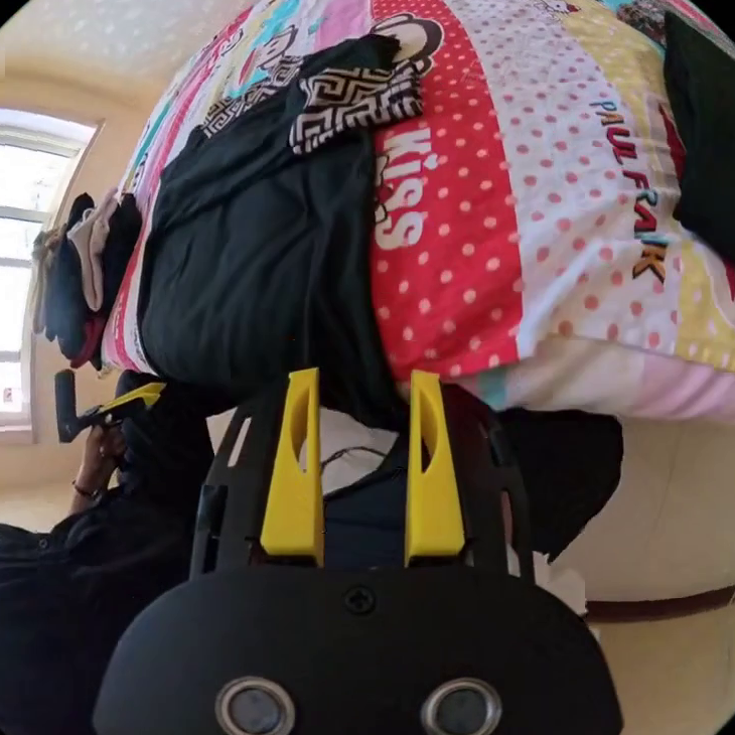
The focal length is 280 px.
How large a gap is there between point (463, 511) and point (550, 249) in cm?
17.4

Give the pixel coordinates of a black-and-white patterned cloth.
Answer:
(359, 101)

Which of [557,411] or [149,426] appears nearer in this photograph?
[557,411]

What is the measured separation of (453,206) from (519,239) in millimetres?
59

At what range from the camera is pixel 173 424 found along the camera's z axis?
0.582 meters

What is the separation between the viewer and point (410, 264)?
20.9 cm

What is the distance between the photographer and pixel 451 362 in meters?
0.207

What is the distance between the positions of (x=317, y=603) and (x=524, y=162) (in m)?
0.277

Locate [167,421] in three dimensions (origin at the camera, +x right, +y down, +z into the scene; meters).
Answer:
(-0.489, 0.127, 0.576)

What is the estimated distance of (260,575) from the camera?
0.044 metres

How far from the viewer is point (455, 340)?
7.85 inches

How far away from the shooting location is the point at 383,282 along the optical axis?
0.727ft

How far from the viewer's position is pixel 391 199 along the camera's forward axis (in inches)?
8.71

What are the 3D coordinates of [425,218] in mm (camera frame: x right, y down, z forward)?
(46, -118, 205)

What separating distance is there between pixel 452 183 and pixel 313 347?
18.5 cm

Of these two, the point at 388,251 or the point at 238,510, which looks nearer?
the point at 238,510

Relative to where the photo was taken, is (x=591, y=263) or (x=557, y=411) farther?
(x=557, y=411)

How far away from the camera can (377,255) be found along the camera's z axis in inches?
8.80
